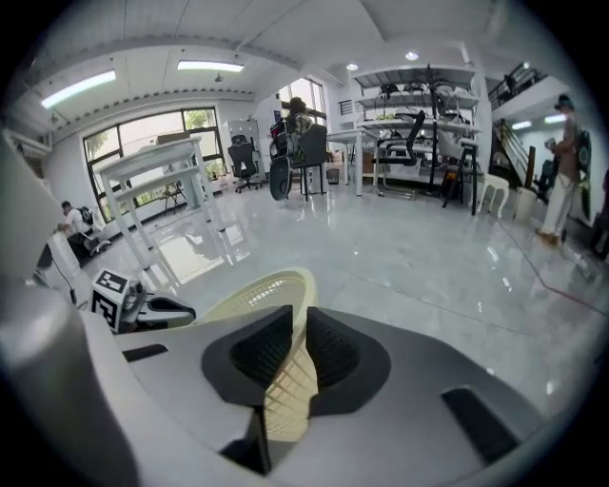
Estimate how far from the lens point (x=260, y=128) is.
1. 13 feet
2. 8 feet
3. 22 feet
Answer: 1
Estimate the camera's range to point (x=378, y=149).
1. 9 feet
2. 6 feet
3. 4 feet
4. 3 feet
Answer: 3
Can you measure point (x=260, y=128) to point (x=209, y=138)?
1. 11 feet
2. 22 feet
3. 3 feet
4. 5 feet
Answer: 4
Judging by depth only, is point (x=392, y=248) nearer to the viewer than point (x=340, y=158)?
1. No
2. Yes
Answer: 2
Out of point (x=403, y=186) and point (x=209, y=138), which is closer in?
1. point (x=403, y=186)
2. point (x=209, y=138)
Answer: 1
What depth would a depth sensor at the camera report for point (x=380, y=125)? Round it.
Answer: 6 feet
